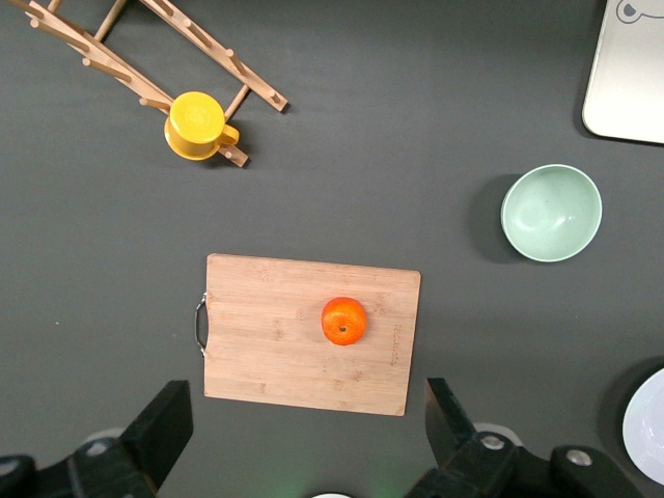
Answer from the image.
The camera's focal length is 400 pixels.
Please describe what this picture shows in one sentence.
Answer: The picture shows a grey surface viewed from above, with an orange fruit on a cutting board, a pale green bowl, a yellow mug on a wooden rack, and dark gripper fingers at the lower edge.
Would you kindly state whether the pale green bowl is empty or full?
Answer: The pale green bowl is empty.
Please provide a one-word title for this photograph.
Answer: Tabletop
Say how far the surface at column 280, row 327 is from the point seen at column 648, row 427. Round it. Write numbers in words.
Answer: Sixty centimetres
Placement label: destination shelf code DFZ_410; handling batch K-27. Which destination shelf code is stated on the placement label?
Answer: Shelf code DFZ_410
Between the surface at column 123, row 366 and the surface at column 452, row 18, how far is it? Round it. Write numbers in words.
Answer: Seventy-five centimetres
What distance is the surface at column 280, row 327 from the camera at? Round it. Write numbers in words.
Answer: Sixty-four centimetres
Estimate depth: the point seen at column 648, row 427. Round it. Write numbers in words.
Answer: Sixty-three centimetres
